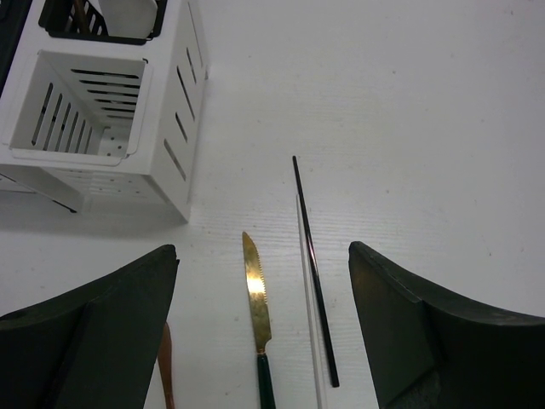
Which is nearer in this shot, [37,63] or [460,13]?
[37,63]

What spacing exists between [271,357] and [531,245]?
0.298 m

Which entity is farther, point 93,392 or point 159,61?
point 159,61

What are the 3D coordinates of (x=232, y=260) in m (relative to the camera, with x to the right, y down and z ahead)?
(-0.041, 0.052, 0.329)

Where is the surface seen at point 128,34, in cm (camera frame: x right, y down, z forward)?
(-11.8, -13.9, 26.9)

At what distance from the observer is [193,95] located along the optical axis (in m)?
0.314

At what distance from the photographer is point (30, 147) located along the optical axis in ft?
0.747

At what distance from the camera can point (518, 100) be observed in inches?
15.94

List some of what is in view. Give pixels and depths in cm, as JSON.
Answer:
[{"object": "knife", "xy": [257, 298], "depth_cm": 31.9}]

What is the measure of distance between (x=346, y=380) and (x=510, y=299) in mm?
188

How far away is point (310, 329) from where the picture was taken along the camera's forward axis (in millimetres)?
316

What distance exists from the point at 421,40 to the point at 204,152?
0.307m

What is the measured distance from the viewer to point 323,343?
31.4cm

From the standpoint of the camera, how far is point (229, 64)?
1.278 feet

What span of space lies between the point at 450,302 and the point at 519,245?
1.152ft

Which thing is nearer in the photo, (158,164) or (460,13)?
(158,164)

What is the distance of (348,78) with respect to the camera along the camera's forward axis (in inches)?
15.58

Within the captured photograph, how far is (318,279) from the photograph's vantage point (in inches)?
12.90
